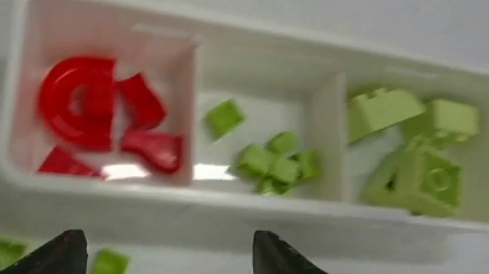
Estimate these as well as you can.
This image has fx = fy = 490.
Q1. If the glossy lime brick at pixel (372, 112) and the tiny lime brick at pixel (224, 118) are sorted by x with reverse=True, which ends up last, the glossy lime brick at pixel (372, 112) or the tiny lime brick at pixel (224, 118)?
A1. the tiny lime brick

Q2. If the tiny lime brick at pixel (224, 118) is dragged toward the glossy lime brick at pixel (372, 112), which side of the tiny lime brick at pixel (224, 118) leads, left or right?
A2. right

